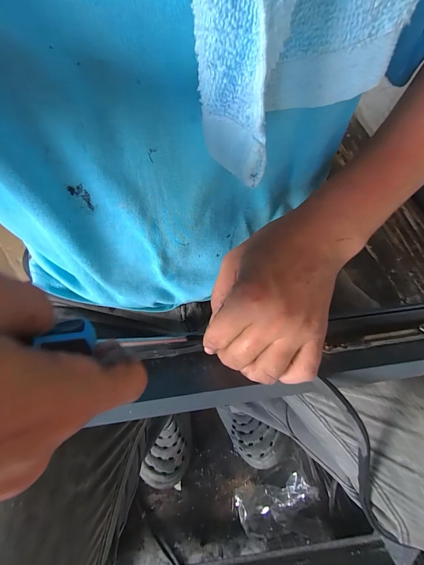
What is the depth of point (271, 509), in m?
0.501
